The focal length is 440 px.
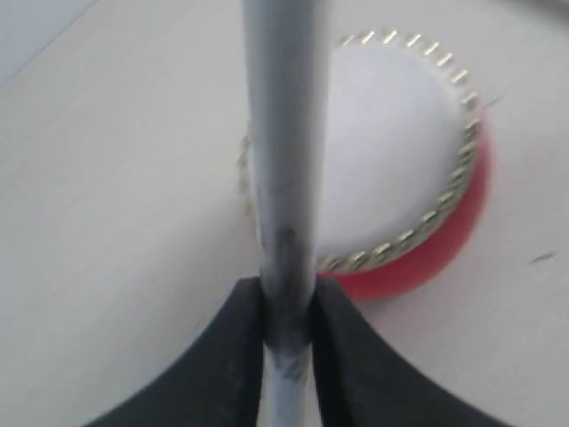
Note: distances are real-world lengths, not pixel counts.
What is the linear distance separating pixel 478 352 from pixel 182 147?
0.28m

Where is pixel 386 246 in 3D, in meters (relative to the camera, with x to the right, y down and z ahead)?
(0.048, 0.015, 0.207)

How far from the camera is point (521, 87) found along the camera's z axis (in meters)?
0.30

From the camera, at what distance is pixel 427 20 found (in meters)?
0.34

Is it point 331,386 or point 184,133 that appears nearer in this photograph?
point 331,386

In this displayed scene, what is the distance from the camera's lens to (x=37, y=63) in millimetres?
514

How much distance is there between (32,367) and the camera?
0.39 metres

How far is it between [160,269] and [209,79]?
18.0cm

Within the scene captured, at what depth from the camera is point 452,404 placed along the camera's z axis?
6.5 cm

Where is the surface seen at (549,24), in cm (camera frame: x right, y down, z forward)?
(18.4, -13.1, 30.3)

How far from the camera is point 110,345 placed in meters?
0.36

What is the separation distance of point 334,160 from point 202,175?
0.19 meters

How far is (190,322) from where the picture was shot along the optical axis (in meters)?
0.35

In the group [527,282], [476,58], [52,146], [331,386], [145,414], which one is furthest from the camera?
[52,146]

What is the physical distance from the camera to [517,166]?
0.29 m

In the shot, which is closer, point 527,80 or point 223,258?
point 527,80

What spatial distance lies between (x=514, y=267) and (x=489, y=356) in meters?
0.06

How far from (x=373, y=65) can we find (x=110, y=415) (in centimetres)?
20.8

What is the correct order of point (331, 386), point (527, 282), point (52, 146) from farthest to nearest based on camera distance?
point (52, 146) > point (527, 282) > point (331, 386)

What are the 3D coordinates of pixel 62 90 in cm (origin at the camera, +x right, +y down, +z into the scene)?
(-24.4, -13.6, 48.3)

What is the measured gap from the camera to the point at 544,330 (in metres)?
0.26

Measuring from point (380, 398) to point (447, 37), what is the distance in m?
0.33

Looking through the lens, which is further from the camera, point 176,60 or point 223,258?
point 176,60
